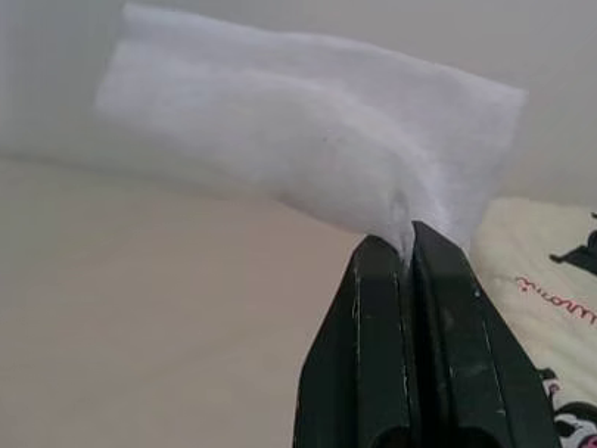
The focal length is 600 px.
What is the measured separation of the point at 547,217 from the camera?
0.918 meters

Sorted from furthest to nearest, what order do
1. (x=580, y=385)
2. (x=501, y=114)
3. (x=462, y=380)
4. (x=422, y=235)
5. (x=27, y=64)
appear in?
(x=27, y=64) > (x=580, y=385) > (x=501, y=114) > (x=422, y=235) > (x=462, y=380)

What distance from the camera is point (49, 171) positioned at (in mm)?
947

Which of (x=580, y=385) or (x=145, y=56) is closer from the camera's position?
(x=145, y=56)

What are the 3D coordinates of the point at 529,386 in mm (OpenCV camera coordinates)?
(27, 19, 71)

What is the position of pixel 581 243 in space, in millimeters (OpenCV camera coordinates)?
(427, 31, 878)

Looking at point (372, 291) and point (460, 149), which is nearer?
point (372, 291)

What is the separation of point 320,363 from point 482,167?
0.065 m

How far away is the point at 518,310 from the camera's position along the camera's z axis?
74.8 cm

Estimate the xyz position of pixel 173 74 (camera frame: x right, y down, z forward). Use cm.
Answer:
(-2.8, -3.3, 13.2)

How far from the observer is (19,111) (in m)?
0.937

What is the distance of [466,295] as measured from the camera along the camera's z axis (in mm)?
82

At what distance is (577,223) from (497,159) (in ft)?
2.905

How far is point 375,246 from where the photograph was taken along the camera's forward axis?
10.3cm

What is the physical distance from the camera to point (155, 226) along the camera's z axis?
86.8cm

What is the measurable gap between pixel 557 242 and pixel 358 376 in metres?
0.890

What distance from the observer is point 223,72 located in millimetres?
134

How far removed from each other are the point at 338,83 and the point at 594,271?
829mm

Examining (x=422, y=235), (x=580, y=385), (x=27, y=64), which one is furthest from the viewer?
(x=27, y=64)

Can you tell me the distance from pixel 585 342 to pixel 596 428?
146 mm

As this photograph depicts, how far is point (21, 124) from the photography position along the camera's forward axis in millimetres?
948

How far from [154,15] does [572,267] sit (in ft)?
2.712

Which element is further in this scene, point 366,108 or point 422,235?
point 366,108
